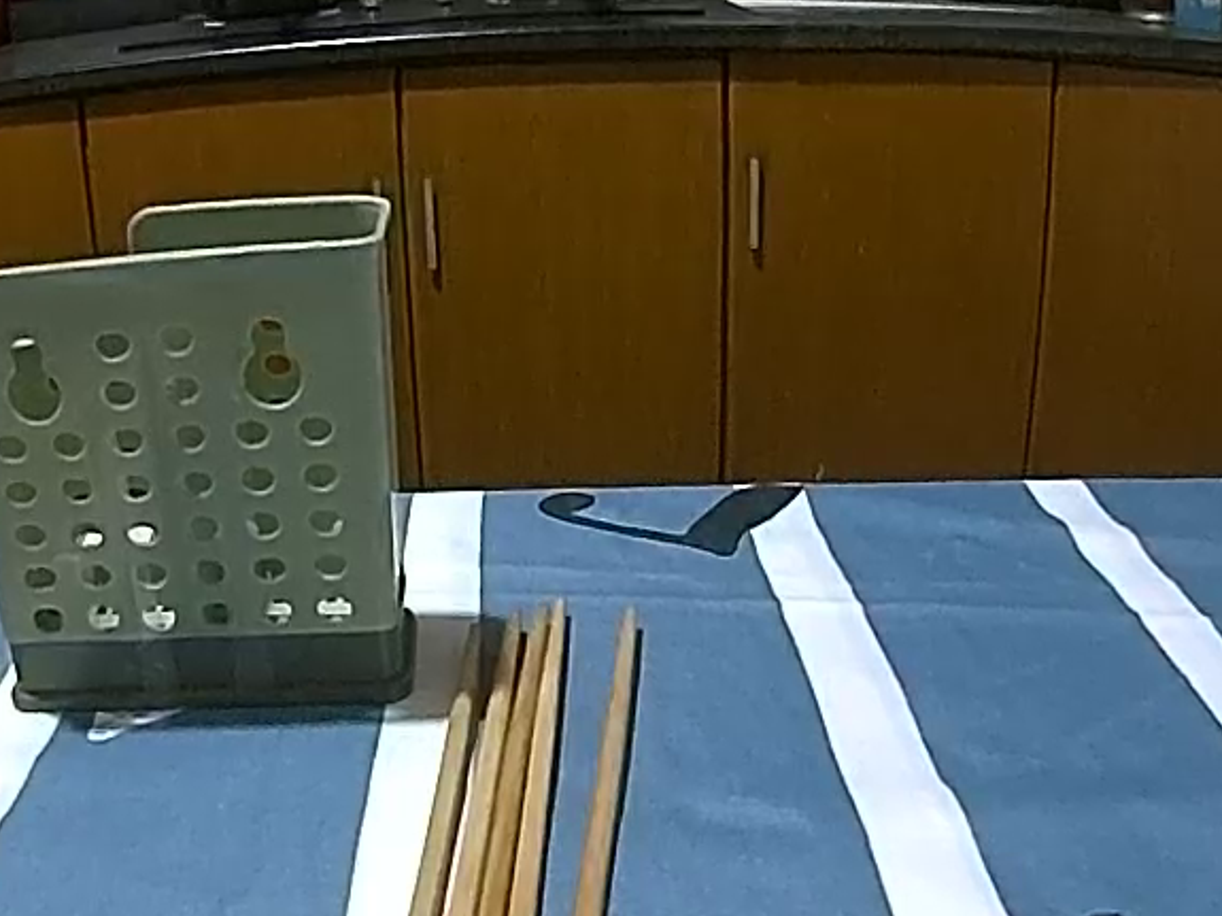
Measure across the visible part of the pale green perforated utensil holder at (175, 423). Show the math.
Actual size ≈ 15.7 cm
Edge pixels: (151, 208), (174, 707)
Size in pixels = √((174 - 151)² + (707 - 208)²) = 500 px
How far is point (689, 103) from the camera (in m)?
1.437
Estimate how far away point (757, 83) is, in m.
1.425
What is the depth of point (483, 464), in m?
1.642
